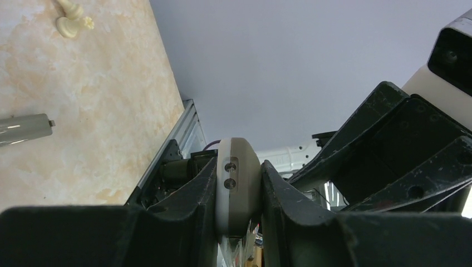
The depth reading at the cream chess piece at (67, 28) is 30.2 cm.
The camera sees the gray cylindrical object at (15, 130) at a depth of 22.7 cm.
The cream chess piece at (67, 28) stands 3.7 cm high.
